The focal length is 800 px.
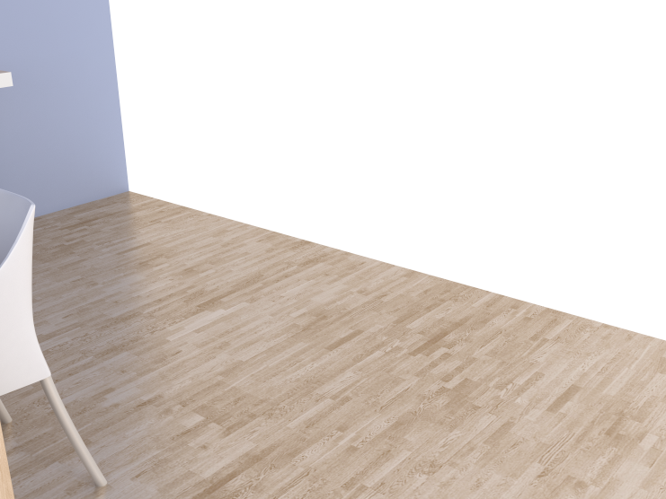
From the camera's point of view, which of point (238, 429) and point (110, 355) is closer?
point (238, 429)

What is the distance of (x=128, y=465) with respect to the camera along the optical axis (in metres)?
2.19

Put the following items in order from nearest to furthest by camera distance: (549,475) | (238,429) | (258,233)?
(549,475)
(238,429)
(258,233)

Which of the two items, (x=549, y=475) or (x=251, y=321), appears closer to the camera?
(x=549, y=475)

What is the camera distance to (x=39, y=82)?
4.09m

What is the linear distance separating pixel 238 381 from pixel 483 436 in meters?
0.81

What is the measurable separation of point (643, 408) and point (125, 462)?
60.8 inches

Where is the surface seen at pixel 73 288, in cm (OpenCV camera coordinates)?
(-110, 17, 334)

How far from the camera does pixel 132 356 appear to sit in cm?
278

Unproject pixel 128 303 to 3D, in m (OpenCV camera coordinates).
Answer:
(-0.83, 0.22, 3.19)

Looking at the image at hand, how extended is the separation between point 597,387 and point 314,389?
90 centimetres

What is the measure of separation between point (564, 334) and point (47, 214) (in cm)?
281

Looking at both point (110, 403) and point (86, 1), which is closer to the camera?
point (110, 403)

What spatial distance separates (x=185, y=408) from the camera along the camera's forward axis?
96.8 inches

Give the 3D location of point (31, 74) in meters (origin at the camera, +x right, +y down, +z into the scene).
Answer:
(-1.54, -0.90, 4.05)

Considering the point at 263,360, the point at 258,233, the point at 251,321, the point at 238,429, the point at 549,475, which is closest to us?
the point at 549,475

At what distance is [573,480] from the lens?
2.12 m

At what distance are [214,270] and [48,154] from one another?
1.36m

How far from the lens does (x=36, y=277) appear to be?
3.46 meters

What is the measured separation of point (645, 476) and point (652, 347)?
0.78m

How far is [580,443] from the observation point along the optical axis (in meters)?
2.27

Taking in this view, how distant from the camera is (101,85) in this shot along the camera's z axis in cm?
439

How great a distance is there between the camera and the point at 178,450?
2.25 metres
